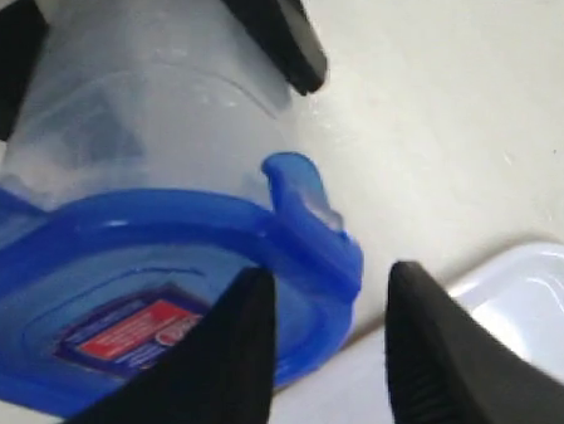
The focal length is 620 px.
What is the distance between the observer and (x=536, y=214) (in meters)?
0.293

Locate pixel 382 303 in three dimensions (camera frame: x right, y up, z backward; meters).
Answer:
(0.047, -0.043, -0.294)

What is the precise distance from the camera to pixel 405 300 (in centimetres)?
9.9

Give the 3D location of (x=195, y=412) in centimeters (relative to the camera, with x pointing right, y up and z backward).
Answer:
(-0.9, -2.1, -6.9)

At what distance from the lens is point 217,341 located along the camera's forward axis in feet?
0.287

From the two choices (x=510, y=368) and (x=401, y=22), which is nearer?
(x=510, y=368)

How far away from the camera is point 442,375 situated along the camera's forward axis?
7.8cm

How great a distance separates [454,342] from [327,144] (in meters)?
0.205

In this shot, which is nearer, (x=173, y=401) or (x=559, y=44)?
(x=173, y=401)

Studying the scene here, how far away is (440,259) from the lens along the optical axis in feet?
0.962

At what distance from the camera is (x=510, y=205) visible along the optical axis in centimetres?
29.2

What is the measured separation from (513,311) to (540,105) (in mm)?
99

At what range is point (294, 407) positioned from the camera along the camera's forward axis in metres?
0.289

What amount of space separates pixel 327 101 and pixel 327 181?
0.037 metres

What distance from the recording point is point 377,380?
0.297 meters

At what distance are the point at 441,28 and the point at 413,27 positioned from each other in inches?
0.51

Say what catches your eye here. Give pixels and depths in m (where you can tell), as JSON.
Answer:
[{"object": "white tray", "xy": [560, 327], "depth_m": 0.297}, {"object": "lid", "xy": [135, 305]}]
